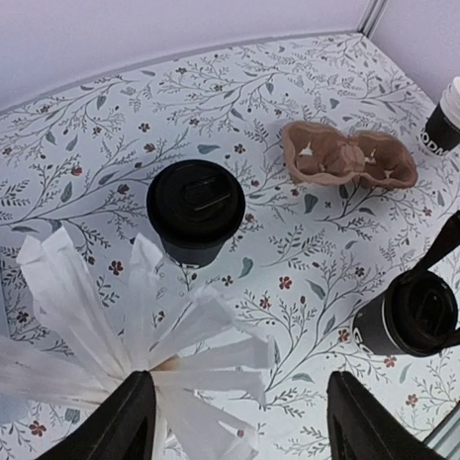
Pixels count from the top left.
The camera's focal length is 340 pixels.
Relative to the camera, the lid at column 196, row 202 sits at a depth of 11 inches.
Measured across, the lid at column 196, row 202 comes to 3 inches.
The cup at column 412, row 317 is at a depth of 11 inches.
